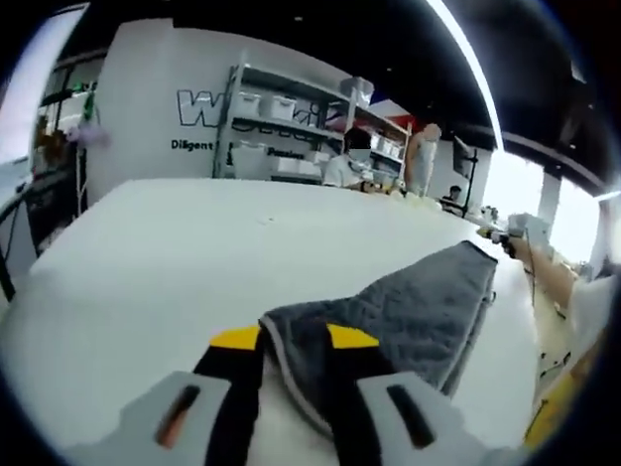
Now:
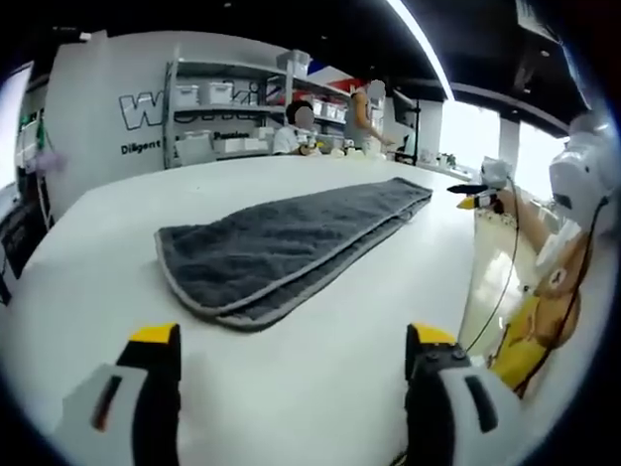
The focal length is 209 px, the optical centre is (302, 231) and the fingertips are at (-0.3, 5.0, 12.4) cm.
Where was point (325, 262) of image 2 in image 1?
[455, 366]
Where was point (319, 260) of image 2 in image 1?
[452, 365]
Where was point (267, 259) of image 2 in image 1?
[416, 369]
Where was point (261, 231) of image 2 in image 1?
[393, 322]
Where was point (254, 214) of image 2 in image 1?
[381, 296]
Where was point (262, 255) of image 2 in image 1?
[410, 363]
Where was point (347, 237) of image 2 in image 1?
[465, 331]
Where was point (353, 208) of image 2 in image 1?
[453, 287]
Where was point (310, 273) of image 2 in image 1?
[447, 383]
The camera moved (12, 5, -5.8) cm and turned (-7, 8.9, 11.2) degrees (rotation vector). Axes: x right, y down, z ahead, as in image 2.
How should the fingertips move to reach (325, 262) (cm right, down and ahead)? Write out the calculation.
In image 1: (455, 366)
Lens distortion: too large to triangulate
Estimated depth ≈ 22.4 cm
Right of the camera = (x - centre x) × depth / focal length = (325 - 302) × 22.4 / 209 = 2.5 cm
Down from the camera = (y - centre y) × depth / focal length = (262 - 231) × 22.4 / 209 = 3.3 cm
Offset = (right, down, depth) - fingertips = (2.5, 3.3, 22.4) - (-0.3, 5.0, 12.4) = (2.8, -1.7, 10.0) cm
If I closed now, would that point be between the fingertips? no
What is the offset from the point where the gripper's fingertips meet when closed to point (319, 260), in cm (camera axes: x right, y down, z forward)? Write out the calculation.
In image 1: (452, 365)
Lens distortion: too large to triangulate
Estimated depth ≈ 21.7 cm
Right of the camera = (x - centre x) × depth / focal length = (319 - 302) × 21.7 / 209 = 1.8 cm
Down from the camera = (y - centre y) × depth / focal length = (260 - 231) × 21.7 / 209 = 3.0 cm
Offset = (right, down, depth) - fingertips = (1.8, 3.0, 21.7) - (-0.3, 5.0, 12.4) = (2.1, -2.0, 9.3) cm
If I closed now, would that point be between the fingertips? no
